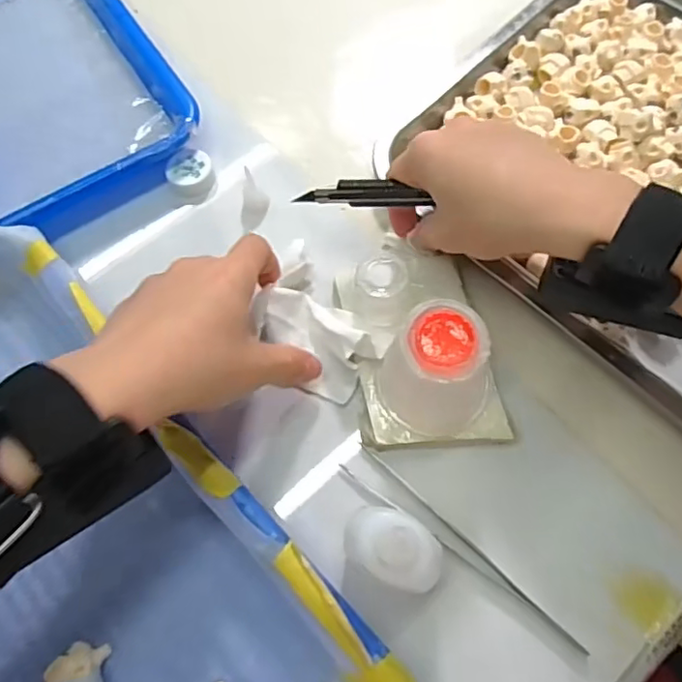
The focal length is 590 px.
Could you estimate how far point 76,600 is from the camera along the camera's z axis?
29.6 cm

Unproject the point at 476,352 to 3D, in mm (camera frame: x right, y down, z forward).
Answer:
(59, 2, 259)

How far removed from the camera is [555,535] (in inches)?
11.74

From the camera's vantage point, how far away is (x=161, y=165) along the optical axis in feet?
1.186

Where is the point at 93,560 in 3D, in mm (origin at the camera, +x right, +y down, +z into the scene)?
(-117, 100, 300)

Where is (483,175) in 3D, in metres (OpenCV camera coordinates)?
(0.064, -0.076, 0.255)

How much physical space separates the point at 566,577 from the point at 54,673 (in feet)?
0.749

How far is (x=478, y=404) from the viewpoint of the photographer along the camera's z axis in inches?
12.34

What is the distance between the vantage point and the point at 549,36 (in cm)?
37.9

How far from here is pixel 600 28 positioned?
0.383m

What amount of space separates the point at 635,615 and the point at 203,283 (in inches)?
9.72

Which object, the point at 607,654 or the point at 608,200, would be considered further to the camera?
the point at 607,654

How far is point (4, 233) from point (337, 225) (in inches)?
7.49

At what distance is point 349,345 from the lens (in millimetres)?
305

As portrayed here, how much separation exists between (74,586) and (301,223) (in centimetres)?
22.2

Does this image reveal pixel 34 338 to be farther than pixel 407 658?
Yes

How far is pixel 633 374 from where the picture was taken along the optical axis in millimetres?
305

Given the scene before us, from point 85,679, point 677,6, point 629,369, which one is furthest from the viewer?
point 677,6

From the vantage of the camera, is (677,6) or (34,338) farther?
(677,6)

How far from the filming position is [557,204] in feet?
0.779

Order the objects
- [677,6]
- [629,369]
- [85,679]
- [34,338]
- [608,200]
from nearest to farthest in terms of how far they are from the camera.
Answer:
[608,200] → [85,679] → [629,369] → [34,338] → [677,6]

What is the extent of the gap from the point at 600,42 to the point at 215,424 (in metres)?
0.356

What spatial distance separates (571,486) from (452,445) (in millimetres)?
60
